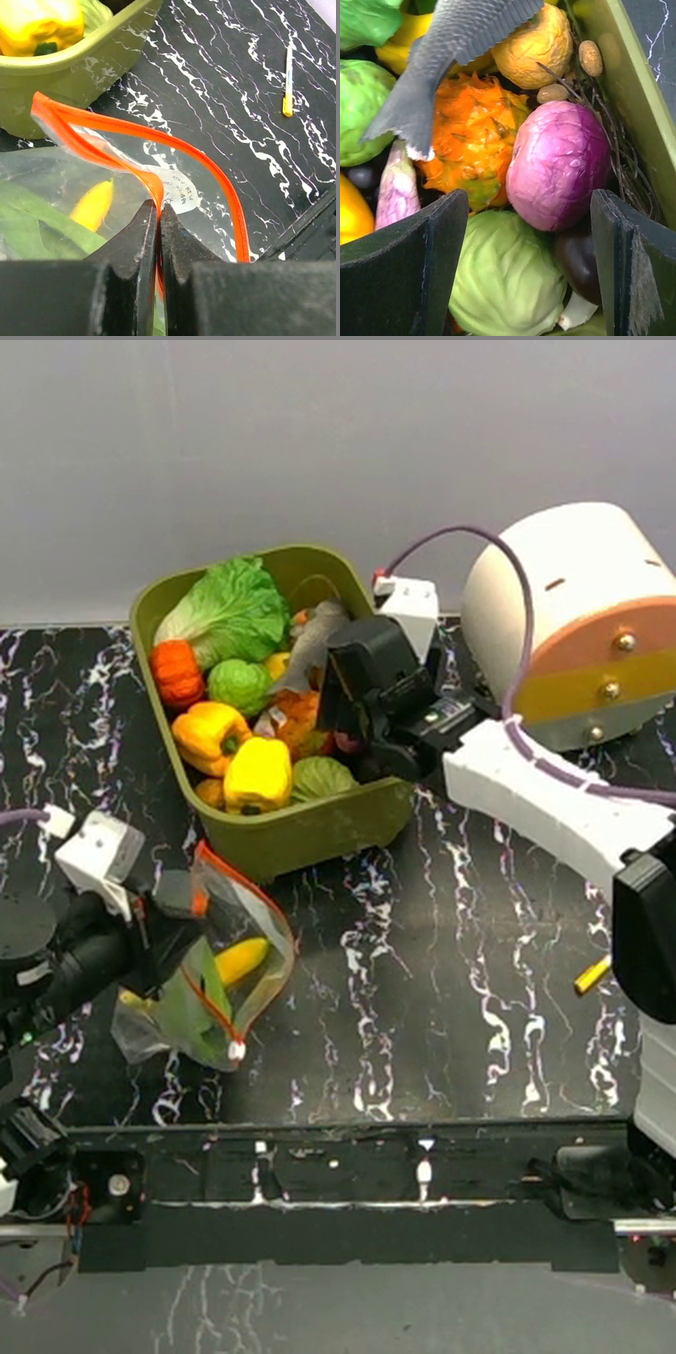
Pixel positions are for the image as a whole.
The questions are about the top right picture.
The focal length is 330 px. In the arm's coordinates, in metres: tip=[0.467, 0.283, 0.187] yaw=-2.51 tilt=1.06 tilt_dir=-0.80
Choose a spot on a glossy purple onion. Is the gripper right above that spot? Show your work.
Glossy purple onion: at (558, 166)
Going straight down, the gripper lands at: (537, 197)
Offset right in the picture ≈ 0.012 m
Offset up in the picture ≈ 0.015 m
Picture right, in the arm's axes = (cos(yaw), sin(yaw)) = (cos(-2.51), sin(-2.51)) = (-0.807, -0.590)
Picture up, in the arm's axes = (-sin(yaw), cos(yaw)) = (0.590, -0.807)
Move = offset right · picture right + offset up · picture up = 0.012 · (-0.807, -0.590) + 0.015 · (0.590, -0.807) = (-0.001, -0.019) m
New position = tip + move = (0.467, 0.283) + (-0.001, -0.019) = (0.466, 0.264) m
Length of the move = √((-0.001)² + (-0.019)²) = 0.019 m
Lined up (within 0.02 m)? 0.019 < 0.02, so yes
